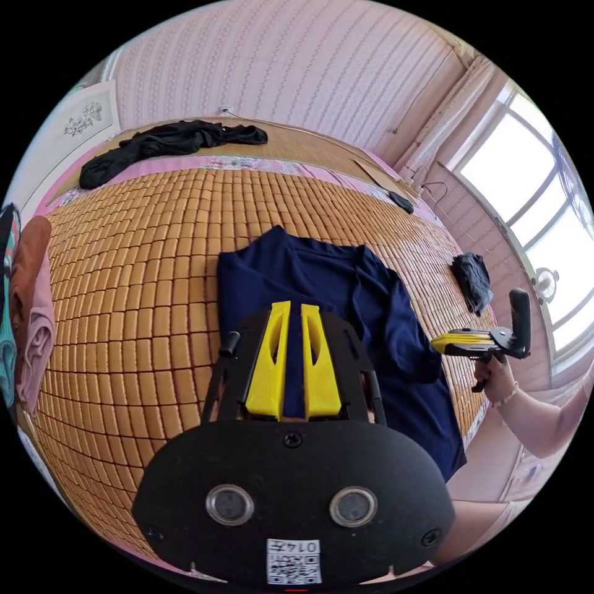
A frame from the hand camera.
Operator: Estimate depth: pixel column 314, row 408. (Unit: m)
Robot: around 0.06m
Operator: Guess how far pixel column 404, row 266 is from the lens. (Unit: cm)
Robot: around 43cm
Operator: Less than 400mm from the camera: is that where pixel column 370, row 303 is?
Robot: yes
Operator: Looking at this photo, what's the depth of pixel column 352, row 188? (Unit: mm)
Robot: around 578mm
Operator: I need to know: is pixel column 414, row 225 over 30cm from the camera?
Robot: yes
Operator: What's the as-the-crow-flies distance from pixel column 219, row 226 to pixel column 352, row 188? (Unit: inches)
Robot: around 22in
